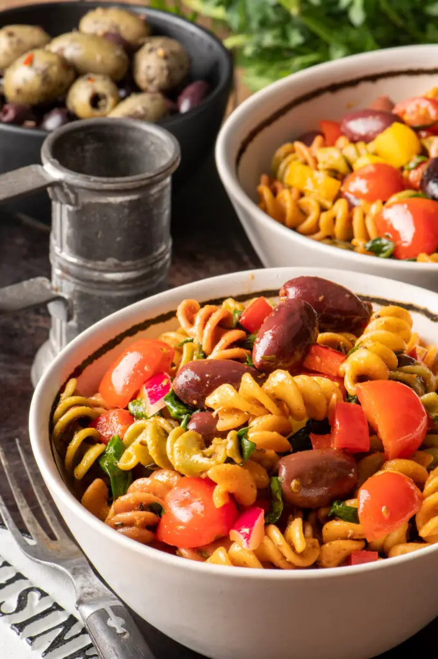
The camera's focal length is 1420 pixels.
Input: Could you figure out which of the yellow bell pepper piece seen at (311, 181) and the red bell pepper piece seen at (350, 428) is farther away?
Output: yellow bell pepper piece
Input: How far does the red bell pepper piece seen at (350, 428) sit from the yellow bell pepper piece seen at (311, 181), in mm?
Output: 154
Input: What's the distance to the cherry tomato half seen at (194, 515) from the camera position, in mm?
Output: 350
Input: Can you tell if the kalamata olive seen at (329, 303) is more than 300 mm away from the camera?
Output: yes
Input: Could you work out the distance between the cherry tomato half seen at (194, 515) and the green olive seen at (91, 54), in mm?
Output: 238
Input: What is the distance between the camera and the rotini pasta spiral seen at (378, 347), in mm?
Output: 380
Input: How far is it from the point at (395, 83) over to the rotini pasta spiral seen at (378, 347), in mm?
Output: 207
